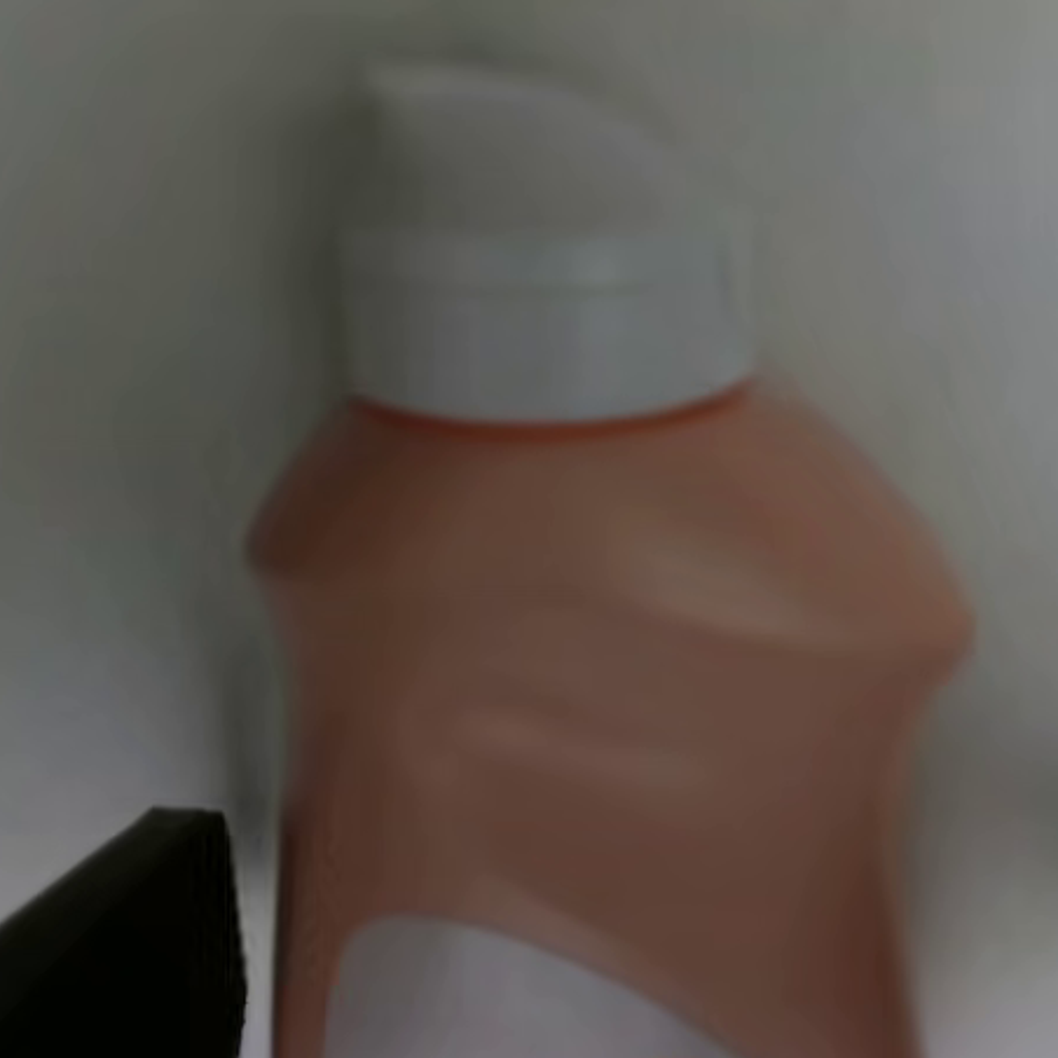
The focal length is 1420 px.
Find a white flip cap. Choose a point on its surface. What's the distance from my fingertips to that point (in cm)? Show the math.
Where the fingertips would meet: at (691, 852), depth ≈ 12.4 cm
White flip cap: at (548, 275), depth ≈ 10.8 cm
Ahead = object depth - fingertip depth = 10.8 - 12.4 = -1.6 cm
Right of the fingertips ≈ -1.1 cm
Down from the fingertips ≈ -4.8 cm
Distance = √(ahead² + right² + down²) = √((-1.6)² + (-1.1)² + (-4.8)²) = 5.2 cm
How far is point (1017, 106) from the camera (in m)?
0.107
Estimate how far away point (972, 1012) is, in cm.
13.1
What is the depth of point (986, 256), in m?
0.110
